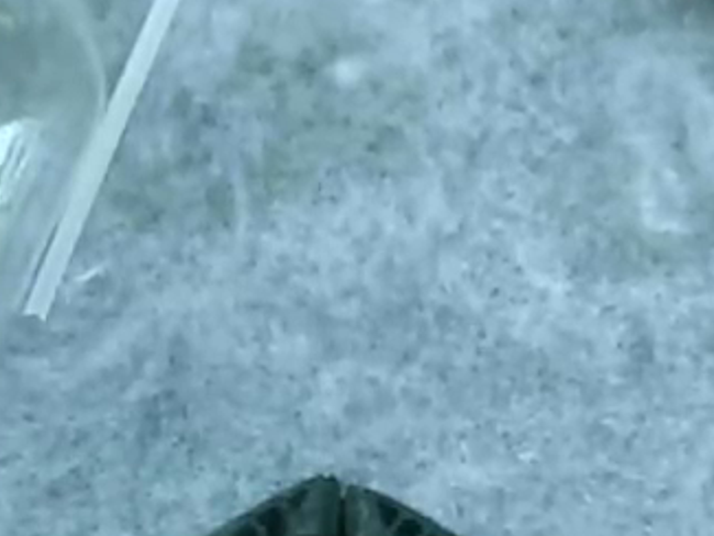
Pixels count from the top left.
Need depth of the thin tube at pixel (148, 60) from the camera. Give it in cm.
roughly 14.7 centimetres
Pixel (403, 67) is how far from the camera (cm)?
roughly 14.3 centimetres
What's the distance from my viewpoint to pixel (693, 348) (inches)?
roughly 5.2 inches
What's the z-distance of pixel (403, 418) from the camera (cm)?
roughly 13.4 centimetres
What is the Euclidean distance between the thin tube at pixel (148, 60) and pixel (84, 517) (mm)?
roughly 65 millimetres
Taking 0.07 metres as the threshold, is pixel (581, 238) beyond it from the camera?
yep
